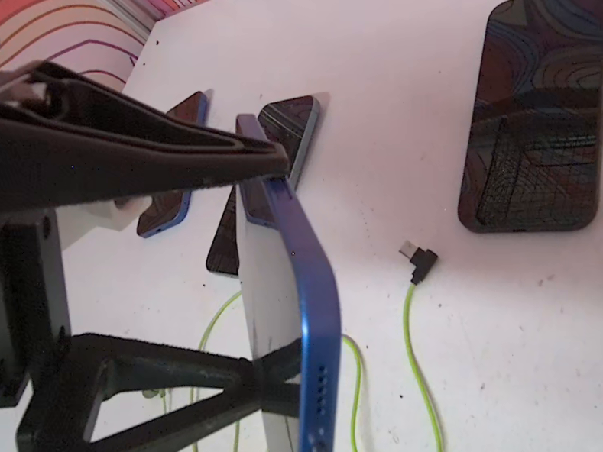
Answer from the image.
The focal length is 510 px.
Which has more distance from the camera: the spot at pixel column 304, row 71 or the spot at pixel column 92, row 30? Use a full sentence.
Depth comparison of the spot at pixel column 92, row 30 and the spot at pixel column 304, row 71: the farther is the spot at pixel column 92, row 30.
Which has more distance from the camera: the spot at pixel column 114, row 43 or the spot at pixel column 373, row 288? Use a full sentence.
Depth comparison of the spot at pixel column 373, row 288 and the spot at pixel column 114, row 43: the farther is the spot at pixel column 114, row 43.
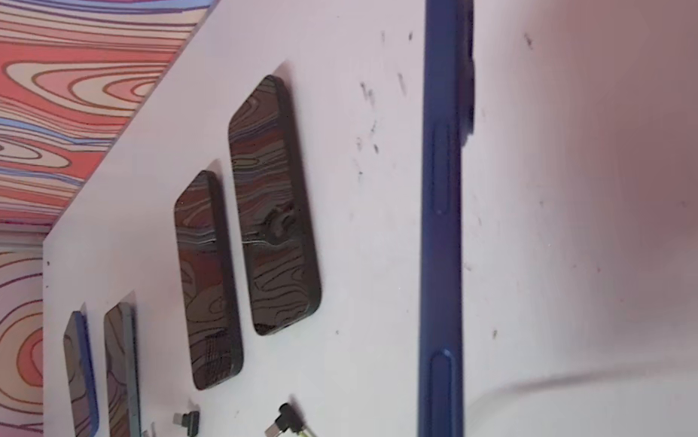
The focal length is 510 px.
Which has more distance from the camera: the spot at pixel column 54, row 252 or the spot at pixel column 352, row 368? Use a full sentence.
Depth comparison of the spot at pixel column 352, row 368 and the spot at pixel column 54, row 252: the farther is the spot at pixel column 54, row 252.
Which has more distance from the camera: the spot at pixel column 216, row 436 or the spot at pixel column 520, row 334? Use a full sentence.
Depth comparison of the spot at pixel column 520, row 334 and the spot at pixel column 216, row 436: the farther is the spot at pixel column 216, row 436.
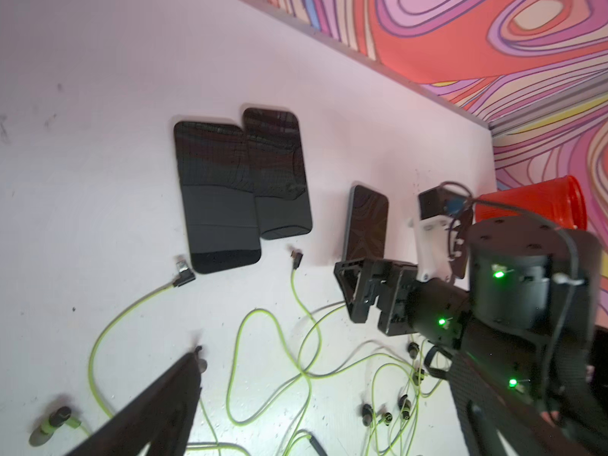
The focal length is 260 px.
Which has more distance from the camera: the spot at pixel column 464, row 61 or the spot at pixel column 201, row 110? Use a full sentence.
Depth comparison of the spot at pixel column 201, row 110 and the spot at pixel column 464, row 61: the farther is the spot at pixel column 464, row 61.
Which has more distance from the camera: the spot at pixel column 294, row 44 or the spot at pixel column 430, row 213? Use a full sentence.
Depth comparison of the spot at pixel column 430, row 213 and the spot at pixel column 294, row 44: the farther is the spot at pixel column 294, row 44.
